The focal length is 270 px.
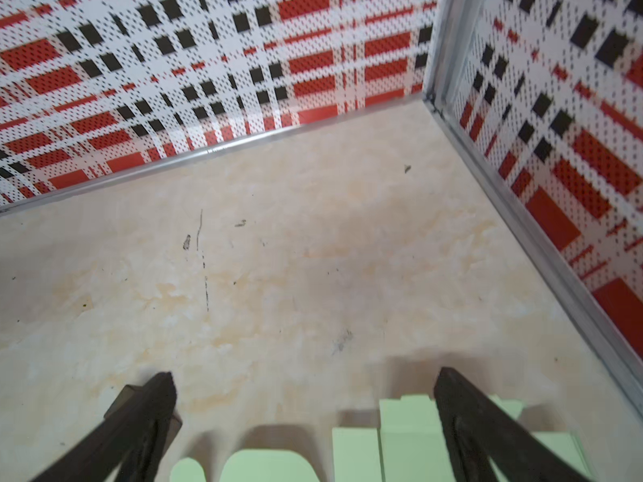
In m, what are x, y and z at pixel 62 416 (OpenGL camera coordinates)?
(-0.266, -0.168, -0.261)

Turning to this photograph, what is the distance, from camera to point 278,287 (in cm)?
30.4

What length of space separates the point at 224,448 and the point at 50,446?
0.593 feet

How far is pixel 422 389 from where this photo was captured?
0.24 metres

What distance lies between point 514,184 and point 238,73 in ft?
1.38

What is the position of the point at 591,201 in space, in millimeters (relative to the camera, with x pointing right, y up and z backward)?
(267, 37, -289)

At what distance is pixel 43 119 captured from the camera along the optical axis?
38.2cm

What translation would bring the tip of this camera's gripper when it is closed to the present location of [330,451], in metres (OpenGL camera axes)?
(0.015, -0.115, -0.135)

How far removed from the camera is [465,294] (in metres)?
0.28

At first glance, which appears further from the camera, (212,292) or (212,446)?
(212,292)

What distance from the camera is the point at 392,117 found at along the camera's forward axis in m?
0.42

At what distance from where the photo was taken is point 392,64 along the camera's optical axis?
0.43 metres

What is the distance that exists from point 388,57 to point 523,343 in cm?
39.3

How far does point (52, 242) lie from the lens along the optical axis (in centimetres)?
37.8

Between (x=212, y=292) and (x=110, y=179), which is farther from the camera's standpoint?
(x=110, y=179)

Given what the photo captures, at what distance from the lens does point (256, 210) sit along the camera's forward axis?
1.191ft

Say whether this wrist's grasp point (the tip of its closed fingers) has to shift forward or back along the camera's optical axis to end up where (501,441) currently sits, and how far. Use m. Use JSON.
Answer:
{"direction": "back", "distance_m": 0.025}

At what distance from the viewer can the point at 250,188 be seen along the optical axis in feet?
1.26

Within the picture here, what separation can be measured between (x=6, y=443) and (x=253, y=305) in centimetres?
27.6

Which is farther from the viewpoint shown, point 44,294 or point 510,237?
point 44,294

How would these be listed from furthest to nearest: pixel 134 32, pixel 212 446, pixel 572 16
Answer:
pixel 134 32 → pixel 572 16 → pixel 212 446

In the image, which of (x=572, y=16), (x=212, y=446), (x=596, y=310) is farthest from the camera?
(x=596, y=310)

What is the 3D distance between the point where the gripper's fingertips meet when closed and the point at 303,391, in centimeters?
17.8

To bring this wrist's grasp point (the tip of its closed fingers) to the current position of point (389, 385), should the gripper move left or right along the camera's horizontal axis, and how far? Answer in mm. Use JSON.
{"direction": "right", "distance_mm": 67}

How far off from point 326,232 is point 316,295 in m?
0.07

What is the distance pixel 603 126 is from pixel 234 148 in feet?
1.44

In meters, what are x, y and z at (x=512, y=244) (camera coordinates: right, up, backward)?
(0.198, -0.003, -0.299)
